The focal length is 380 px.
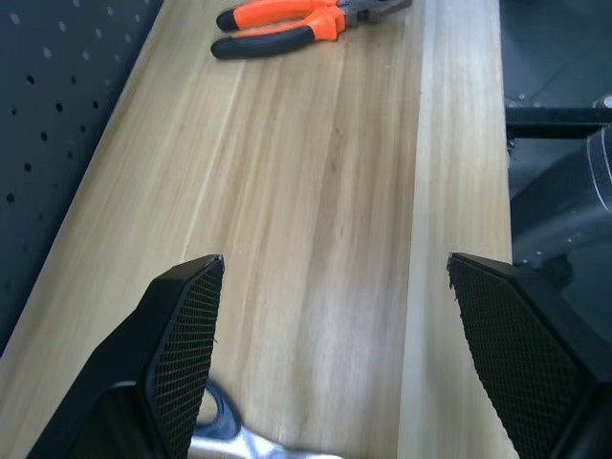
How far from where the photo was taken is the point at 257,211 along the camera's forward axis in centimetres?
24.1

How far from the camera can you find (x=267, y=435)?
188mm

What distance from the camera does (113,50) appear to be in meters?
0.32

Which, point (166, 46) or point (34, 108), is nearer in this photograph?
point (34, 108)

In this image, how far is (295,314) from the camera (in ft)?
0.69

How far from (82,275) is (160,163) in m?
0.09

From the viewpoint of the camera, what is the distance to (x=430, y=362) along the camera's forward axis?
187 mm

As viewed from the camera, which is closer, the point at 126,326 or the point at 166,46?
the point at 126,326

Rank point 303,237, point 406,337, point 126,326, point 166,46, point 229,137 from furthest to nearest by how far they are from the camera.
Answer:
point 166,46
point 229,137
point 303,237
point 406,337
point 126,326

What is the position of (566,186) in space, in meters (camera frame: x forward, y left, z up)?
(0.372, -0.262, 0.044)

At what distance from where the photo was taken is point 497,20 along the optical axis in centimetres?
27.4

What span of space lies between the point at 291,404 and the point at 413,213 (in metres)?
0.12

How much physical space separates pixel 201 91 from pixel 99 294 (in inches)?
6.63

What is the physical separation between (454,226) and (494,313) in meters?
0.14

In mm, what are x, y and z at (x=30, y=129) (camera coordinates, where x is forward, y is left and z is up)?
(252, 186, 68)

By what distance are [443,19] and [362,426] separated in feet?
0.93

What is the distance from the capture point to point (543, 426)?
0.07 metres

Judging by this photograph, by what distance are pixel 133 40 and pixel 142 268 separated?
230mm

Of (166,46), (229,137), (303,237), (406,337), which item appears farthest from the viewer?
(166,46)

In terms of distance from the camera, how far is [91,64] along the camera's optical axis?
299mm

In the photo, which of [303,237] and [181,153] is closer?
[303,237]

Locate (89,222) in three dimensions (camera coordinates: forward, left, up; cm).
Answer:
(26.2, 15.1, 0.6)

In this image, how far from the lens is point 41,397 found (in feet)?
0.71
